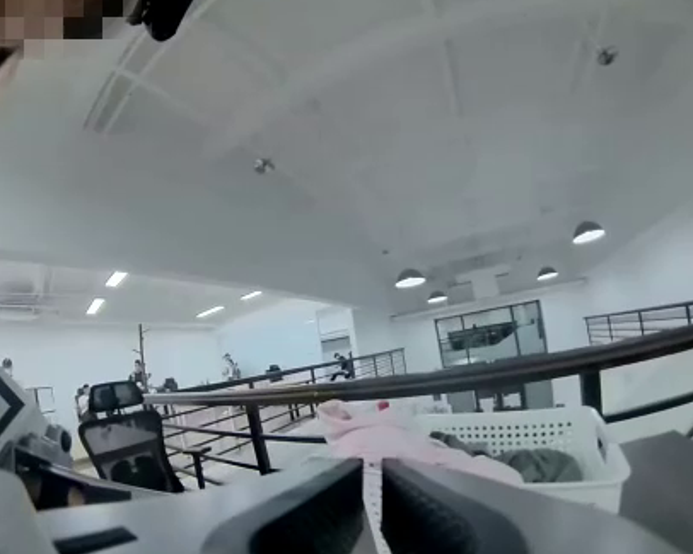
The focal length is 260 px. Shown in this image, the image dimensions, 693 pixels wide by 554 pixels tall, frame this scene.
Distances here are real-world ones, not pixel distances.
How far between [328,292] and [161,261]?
276.1cm

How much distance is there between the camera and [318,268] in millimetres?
4306

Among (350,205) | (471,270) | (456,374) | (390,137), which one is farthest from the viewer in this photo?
(471,270)

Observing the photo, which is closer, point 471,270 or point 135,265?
point 135,265

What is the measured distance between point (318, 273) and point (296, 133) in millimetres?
2170

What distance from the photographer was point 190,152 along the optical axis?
2512mm

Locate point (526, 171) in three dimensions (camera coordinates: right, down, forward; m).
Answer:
(2.690, -1.751, 3.418)

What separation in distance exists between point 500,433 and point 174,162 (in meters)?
3.25

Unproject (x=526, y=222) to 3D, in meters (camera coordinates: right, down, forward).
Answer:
(3.474, -1.212, 4.439)

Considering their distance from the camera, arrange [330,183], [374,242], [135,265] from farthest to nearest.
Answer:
[374,242] → [330,183] → [135,265]

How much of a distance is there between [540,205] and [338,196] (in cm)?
355.1

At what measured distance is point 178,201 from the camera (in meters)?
2.48

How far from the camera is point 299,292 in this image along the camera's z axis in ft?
13.16

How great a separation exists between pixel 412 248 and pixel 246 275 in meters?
3.48

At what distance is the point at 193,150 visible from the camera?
2.54 metres

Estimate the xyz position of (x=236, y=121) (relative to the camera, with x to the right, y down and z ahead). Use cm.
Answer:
(-113.0, -162.3, 248.7)

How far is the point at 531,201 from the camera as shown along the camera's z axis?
3.94 meters

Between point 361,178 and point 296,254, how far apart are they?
4.712 ft

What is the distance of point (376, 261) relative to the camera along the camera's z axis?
5517mm

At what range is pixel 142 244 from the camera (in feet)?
7.24

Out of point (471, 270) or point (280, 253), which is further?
point (471, 270)

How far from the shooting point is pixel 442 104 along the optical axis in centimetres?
275.7
